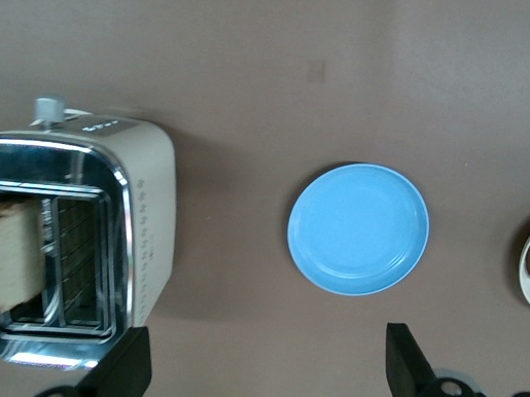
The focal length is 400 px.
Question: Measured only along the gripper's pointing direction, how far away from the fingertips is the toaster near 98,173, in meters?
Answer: That'd be 0.200 m.

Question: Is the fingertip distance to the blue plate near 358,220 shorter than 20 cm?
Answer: nope

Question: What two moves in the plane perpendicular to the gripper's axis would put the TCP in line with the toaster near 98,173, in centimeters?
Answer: Move the gripper 16.9 cm left and 5.4 cm up.

